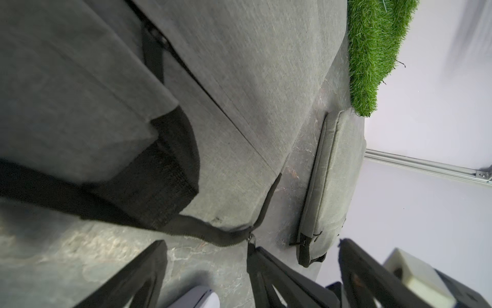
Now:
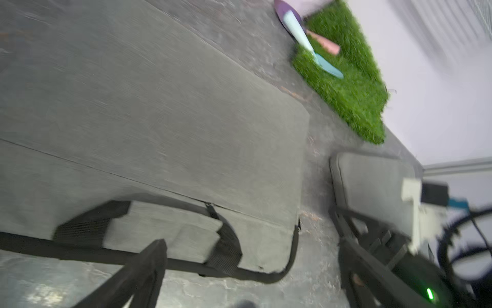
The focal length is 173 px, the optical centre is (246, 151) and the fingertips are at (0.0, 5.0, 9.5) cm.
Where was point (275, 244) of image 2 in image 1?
[252, 189]
